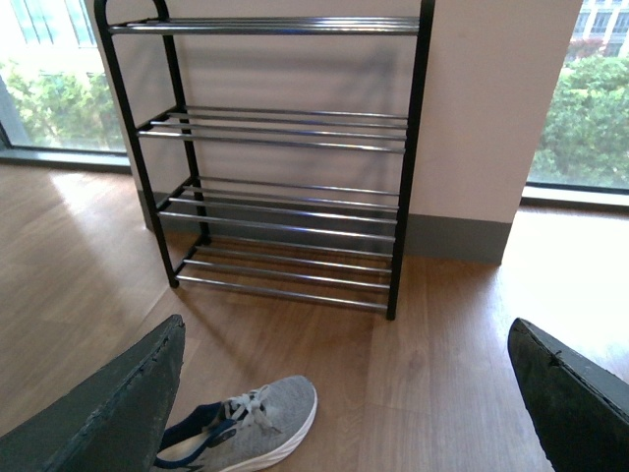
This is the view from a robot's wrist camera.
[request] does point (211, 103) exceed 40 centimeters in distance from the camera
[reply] yes
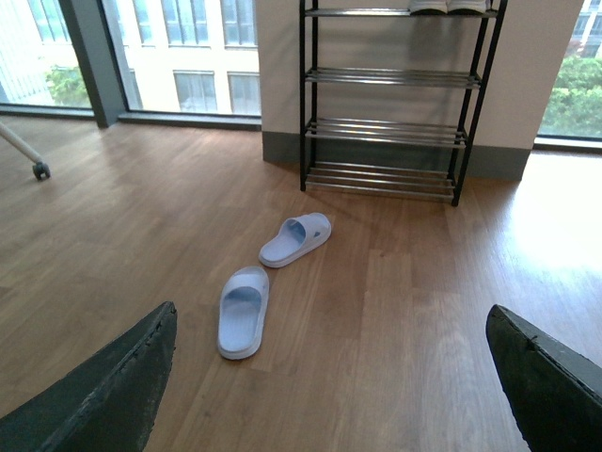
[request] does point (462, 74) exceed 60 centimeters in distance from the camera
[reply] yes
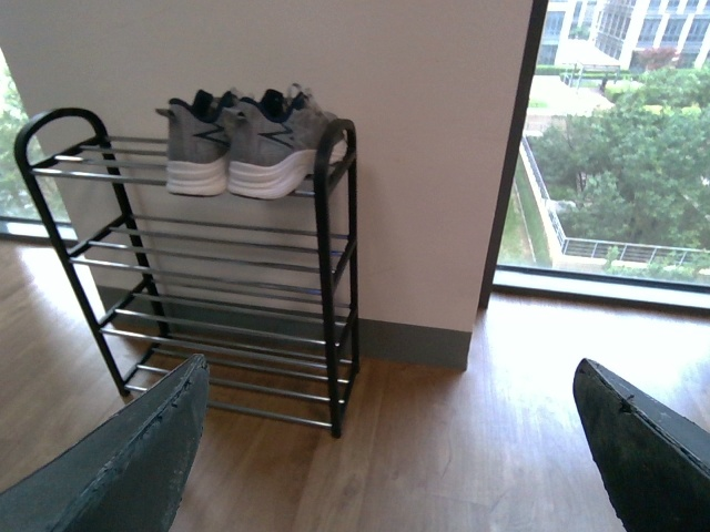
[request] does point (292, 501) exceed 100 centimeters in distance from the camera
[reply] no
